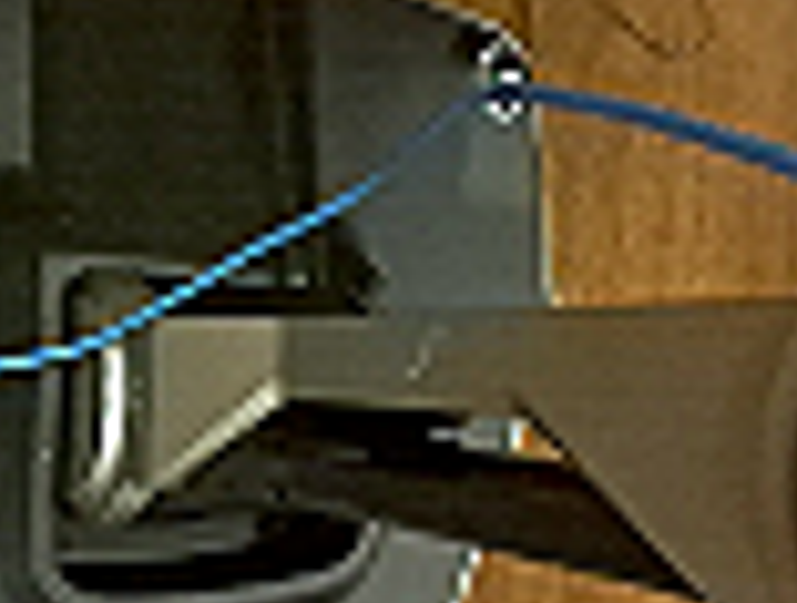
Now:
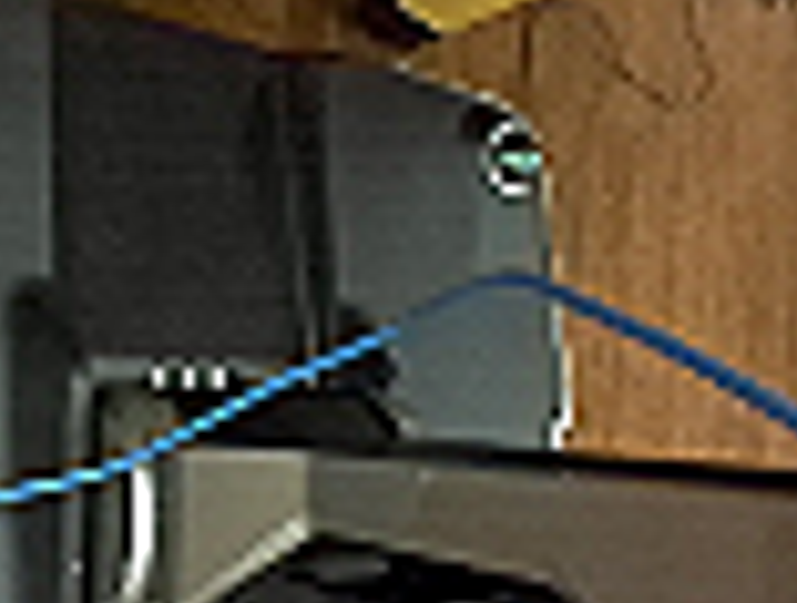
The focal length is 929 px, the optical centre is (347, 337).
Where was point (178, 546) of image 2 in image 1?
[149, 423]
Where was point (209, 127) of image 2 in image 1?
[194, 34]
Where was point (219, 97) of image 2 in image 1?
[205, 4]
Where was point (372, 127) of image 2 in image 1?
[360, 41]
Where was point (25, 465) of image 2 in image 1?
out of view
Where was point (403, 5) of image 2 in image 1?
out of view
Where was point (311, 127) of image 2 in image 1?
[298, 37]
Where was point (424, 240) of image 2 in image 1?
[411, 157]
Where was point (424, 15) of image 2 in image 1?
out of view
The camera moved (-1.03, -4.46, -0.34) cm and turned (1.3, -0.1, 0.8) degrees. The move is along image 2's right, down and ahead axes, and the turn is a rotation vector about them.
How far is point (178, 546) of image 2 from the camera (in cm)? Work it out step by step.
In image 1: (149, 423)
Lens distortion: small
Without the rotation = (149, 423) rotated by (-1.3, 0.1, -0.8) degrees = (152, 447)
Parallax in y = 447 - 546 = -99 px
Pixels from centre = 447 - 337 = 110 px
Depth = (focal length * move down - pixels from centre * move ahead) / parallax = (929 * (-4.46) - 110 * (-0.34)) / (-99) = (-4143.34 - (-37.4)) / (-99) = -4105.94 / (-99) = 41.5 cm
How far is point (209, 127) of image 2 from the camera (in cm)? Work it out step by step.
In image 1: (194, 34)
Lens distortion: small
Without the rotation = (194, 34) rotated by (-1.3, 0.1, -0.8) degrees = (193, 59)
Parallax in y = 59 - 127 = -68 px
Pixels from centre = 59 - 337 = -278 px
Depth = (focal length * move down - pixels from centre * move ahead) / parallax = (929 * (-4.46) - (-278) * (-0.34)) / (-68) = (-4143.34 - 94.52) / (-68) = -4237.86 / (-68) = 62.3 cm
